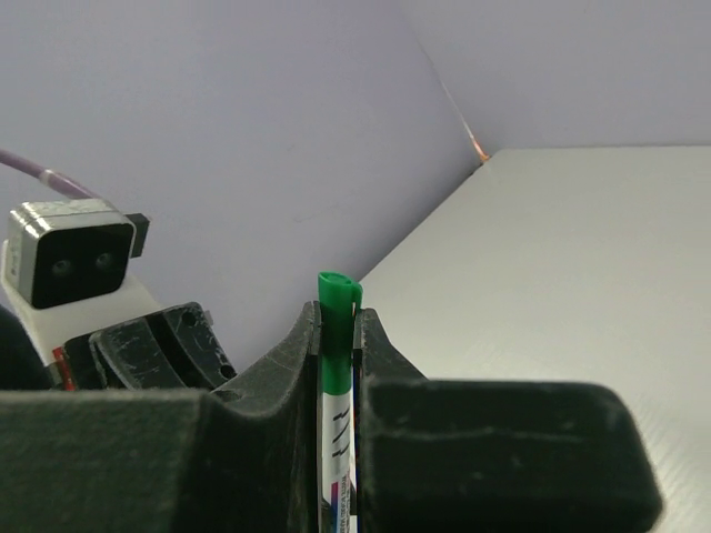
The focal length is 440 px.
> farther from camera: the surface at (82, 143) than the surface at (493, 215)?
No.
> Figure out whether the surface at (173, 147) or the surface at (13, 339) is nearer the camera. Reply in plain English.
Closer: the surface at (13, 339)
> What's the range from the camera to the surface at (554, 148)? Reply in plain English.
Somewhere near 742 mm.
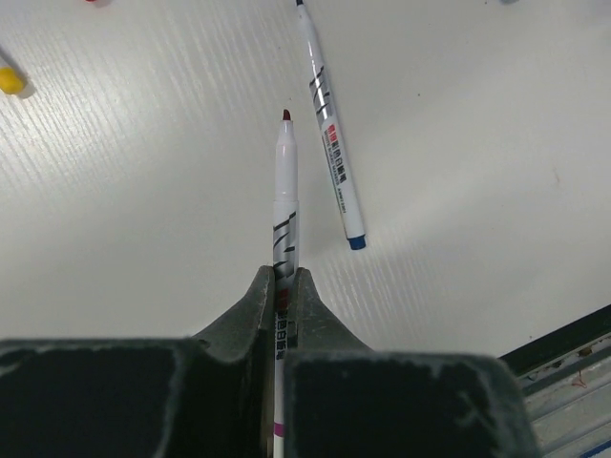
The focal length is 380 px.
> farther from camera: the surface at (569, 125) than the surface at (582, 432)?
No.
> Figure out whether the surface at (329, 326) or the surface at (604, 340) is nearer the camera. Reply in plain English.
Closer: the surface at (329, 326)
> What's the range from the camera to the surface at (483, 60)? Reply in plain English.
Somewhere near 210 mm.
